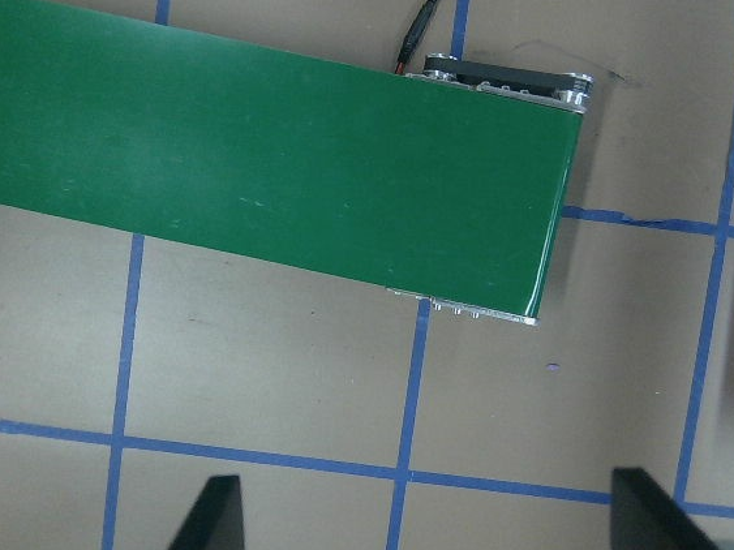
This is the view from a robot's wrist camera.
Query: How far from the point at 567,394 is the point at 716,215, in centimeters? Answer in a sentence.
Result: The distance from the point at 716,215 to the point at 567,394 is 19.4 centimeters.
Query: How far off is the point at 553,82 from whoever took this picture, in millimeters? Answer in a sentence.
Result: The distance between the lens and the point at 553,82 is 425 millimeters.
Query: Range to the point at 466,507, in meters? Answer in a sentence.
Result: The point at 466,507 sits 0.522 meters from the camera.
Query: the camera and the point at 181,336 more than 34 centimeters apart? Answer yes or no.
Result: yes
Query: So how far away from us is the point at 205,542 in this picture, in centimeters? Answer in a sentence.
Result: From where the picture was taken, the point at 205,542 is about 11.7 centimeters away.
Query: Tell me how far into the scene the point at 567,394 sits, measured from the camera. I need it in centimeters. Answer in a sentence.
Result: In camera coordinates, the point at 567,394 has a depth of 51.0 centimeters.
